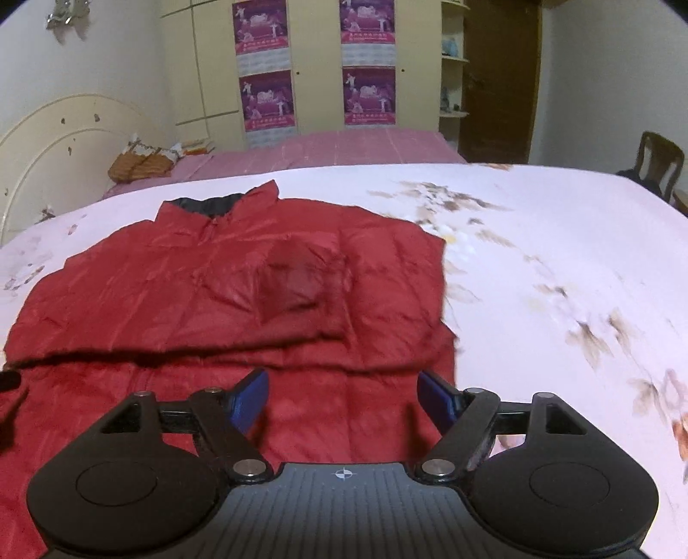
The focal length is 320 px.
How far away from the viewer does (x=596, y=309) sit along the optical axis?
25.9 cm

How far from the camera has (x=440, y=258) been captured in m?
0.317

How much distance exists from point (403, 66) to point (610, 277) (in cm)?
214.9

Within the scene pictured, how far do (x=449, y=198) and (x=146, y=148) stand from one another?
1770mm

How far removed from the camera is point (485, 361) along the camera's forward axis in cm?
22.8

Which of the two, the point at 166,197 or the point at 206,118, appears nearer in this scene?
the point at 166,197

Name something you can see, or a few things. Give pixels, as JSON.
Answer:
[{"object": "wooden chair", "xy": [658, 163]}]

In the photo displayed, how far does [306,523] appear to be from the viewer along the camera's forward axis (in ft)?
0.156

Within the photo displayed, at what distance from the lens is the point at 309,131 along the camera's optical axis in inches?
82.31

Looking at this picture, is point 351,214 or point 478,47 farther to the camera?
point 478,47

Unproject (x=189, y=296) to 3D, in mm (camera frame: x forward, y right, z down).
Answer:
(252, -136, 0)

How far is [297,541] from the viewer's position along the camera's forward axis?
0.142 feet

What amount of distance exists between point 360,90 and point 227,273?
2172 mm

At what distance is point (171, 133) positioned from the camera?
1.841 metres

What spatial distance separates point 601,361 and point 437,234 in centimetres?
23.5

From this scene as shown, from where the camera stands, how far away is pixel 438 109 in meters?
1.993

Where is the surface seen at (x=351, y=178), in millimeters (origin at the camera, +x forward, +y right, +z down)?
(511, 4, -197)

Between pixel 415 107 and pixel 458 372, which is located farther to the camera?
pixel 415 107
